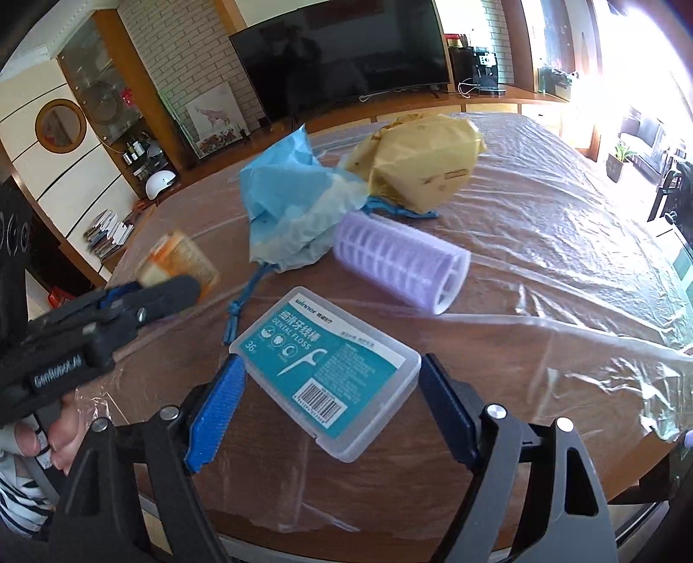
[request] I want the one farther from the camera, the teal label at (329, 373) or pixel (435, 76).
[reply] Pixel (435, 76) is the farther one.
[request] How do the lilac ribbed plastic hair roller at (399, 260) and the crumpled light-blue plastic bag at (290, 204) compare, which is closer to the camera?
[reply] The lilac ribbed plastic hair roller is closer to the camera.
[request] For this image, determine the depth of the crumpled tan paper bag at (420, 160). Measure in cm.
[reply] It's roughly 13.6 centimetres from the lens.
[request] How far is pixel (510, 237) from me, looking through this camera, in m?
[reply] 0.154 metres.
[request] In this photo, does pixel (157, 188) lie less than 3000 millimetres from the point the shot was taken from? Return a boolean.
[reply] True
